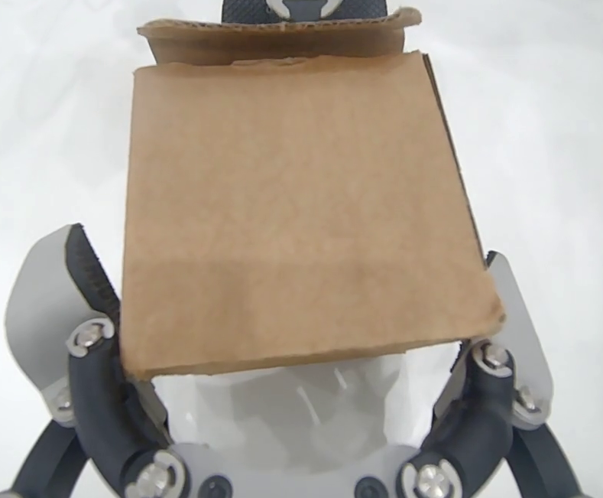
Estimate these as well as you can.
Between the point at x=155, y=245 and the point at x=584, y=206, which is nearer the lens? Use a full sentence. Between the point at x=584, y=206 and the point at x=155, y=245, the lens is nearest to the point at x=155, y=245.
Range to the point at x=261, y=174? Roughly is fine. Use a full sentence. By my estimate, the point at x=261, y=174 is 88 mm from the camera.
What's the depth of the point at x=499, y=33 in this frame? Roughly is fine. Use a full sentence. In this image, the depth of the point at x=499, y=33 is roughly 211 mm.
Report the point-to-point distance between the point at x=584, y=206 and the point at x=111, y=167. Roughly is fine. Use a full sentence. The segment joining the point at x=584, y=206 and the point at x=111, y=167 has a length of 235 mm.
